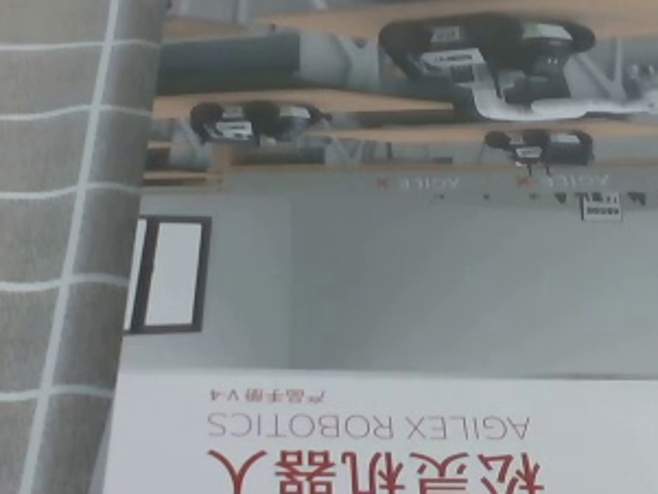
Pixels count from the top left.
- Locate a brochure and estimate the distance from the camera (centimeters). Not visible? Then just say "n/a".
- (508, 276), 29.9 centimeters
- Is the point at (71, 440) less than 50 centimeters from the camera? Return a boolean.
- True
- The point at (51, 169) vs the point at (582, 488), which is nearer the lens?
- The point at (582, 488)
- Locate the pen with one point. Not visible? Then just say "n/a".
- n/a
